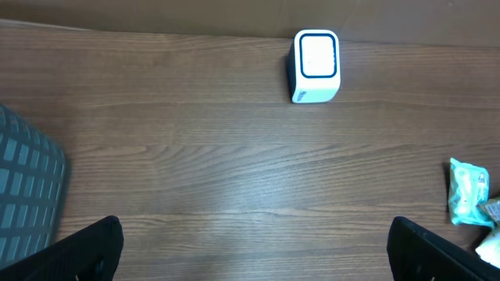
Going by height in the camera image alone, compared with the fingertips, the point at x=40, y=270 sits lower.
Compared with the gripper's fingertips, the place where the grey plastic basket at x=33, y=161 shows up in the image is higher.
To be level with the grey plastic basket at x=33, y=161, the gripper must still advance 21.1cm.
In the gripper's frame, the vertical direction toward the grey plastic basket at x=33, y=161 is down.
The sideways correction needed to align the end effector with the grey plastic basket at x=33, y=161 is 28.4cm to the left.
